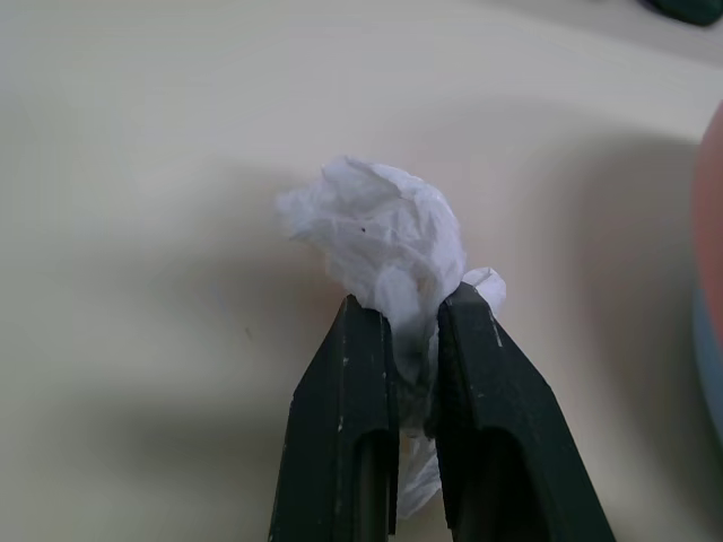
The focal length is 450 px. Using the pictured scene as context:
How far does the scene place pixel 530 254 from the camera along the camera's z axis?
0.13m

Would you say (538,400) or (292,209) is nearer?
(538,400)

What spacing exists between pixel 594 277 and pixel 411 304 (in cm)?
8.1

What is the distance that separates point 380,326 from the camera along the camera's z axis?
0.07 meters

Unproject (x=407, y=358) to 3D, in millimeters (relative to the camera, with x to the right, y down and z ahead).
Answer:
(8, 15, 74)

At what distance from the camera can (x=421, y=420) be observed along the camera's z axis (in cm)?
7.5

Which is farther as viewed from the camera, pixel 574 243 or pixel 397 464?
pixel 574 243

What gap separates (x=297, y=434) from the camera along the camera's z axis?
6.0 centimetres

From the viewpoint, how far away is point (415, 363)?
0.245 feet

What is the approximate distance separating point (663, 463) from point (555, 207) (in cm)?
8.1

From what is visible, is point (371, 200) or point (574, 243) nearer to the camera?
point (371, 200)

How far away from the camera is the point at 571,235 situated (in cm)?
14.0

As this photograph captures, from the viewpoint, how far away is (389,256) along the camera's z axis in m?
0.08

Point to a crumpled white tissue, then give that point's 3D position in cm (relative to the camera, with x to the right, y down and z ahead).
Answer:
[379,226], at (0.3, -0.8, 8.2)

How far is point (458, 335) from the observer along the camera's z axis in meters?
0.07

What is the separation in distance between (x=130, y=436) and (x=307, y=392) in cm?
4.6

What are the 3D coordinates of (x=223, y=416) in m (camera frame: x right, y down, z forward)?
(-0.027, 0.029, 0.087)
